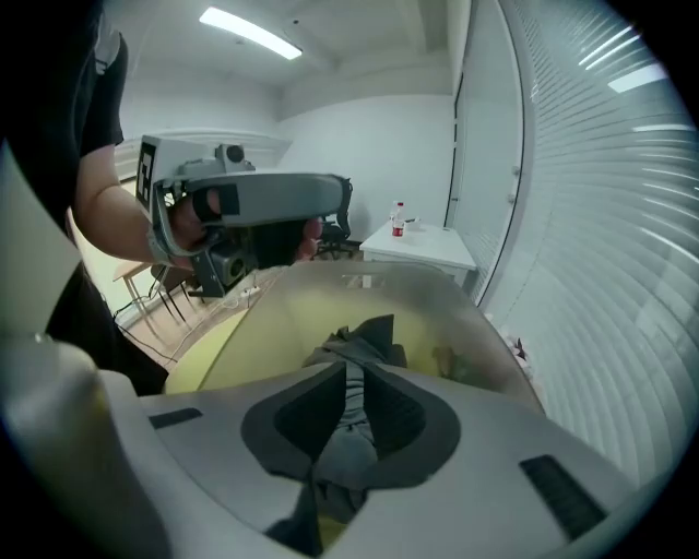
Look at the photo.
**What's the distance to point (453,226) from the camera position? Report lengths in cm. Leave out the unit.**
138.2

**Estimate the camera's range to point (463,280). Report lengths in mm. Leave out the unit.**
762

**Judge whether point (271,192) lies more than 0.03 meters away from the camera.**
Yes

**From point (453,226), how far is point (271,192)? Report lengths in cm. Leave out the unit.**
170.9

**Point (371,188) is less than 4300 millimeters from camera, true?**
Yes

